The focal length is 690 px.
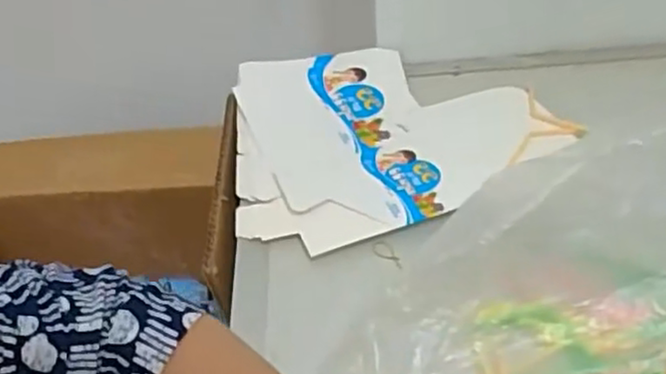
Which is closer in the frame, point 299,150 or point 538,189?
point 538,189

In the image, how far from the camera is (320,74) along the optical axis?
0.70 meters

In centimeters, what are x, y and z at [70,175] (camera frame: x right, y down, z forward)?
(-30.9, -1.4, 81.1)

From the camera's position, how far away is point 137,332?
30.2cm

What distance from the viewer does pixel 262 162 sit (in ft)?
1.99

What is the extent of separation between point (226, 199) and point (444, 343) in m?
0.25

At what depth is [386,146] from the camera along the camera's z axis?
2.001 feet

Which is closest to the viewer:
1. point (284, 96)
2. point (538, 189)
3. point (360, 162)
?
point (538, 189)

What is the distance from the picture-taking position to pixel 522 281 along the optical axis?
0.41 m

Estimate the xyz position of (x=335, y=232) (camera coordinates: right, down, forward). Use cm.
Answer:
(0.2, 3.5, 52.3)

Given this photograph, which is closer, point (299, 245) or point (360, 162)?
point (299, 245)

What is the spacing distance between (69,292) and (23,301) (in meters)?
0.03

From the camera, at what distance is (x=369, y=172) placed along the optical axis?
58.6 cm

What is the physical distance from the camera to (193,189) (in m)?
0.78

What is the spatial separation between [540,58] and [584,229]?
38.1 cm

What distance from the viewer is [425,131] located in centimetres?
62.6

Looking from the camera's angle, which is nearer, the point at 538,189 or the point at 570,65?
the point at 538,189

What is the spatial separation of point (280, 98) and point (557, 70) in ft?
0.97

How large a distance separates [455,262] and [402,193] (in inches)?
6.78

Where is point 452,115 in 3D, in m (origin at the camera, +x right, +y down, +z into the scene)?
(0.112, -0.067, 0.642)

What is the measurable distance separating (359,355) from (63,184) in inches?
20.77

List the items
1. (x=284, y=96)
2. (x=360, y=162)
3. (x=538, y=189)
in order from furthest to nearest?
(x=284, y=96)
(x=360, y=162)
(x=538, y=189)

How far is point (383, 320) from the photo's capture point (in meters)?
0.40
